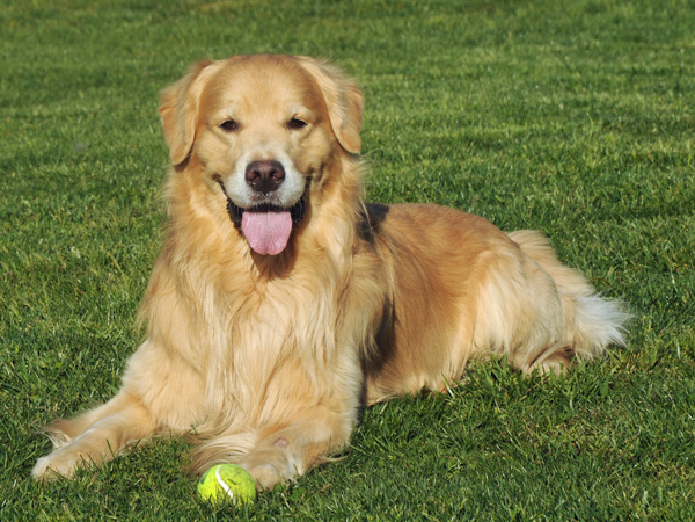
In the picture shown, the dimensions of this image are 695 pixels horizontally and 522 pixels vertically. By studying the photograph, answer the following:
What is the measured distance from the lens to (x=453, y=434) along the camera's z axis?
3.73m

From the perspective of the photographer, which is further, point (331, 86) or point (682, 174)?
point (682, 174)

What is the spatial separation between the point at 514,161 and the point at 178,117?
4.47m

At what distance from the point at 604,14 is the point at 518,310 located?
45.8ft

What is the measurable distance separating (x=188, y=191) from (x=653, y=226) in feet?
11.7

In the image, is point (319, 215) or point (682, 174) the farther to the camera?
point (682, 174)

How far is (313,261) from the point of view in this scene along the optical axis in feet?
12.7

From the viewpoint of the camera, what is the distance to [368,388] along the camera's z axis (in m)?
4.25

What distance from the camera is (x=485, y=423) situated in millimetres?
3861

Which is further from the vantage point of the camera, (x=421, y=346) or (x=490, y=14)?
(x=490, y=14)

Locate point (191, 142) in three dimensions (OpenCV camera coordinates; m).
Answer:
(-0.72, -0.55, 3.93)

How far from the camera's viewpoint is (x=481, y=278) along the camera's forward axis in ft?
16.1

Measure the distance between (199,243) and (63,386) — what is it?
1081 mm

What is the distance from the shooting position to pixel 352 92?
165 inches

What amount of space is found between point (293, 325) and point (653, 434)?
1587mm

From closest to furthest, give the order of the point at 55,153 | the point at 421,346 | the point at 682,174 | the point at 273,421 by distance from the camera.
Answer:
the point at 273,421, the point at 421,346, the point at 682,174, the point at 55,153

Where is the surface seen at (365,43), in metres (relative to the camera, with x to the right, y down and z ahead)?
(0.36, -4.33, 16.84)

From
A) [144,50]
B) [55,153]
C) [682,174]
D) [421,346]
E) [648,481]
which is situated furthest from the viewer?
[144,50]

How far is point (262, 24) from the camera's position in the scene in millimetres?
19188

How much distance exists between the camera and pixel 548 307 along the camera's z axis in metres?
4.89

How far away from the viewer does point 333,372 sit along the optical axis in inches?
149

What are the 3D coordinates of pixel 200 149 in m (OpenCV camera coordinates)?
(-0.67, -0.51, 3.87)

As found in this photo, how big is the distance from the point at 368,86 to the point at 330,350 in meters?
9.18
